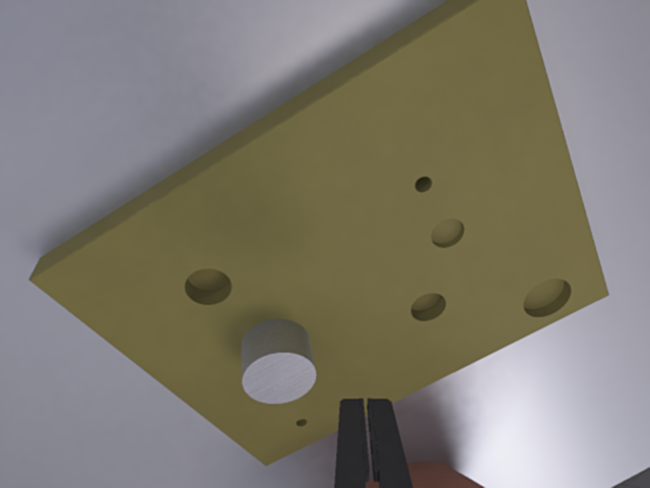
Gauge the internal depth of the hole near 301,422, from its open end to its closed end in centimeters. 0.3 cm
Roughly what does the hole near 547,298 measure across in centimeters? 2.2 cm
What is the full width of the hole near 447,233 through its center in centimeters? 1.3 cm
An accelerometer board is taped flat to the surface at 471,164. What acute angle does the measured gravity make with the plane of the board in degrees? 90°
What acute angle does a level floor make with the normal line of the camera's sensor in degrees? 55°
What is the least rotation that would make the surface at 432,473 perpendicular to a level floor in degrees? 36°
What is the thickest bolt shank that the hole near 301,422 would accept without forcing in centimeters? 0.6 cm
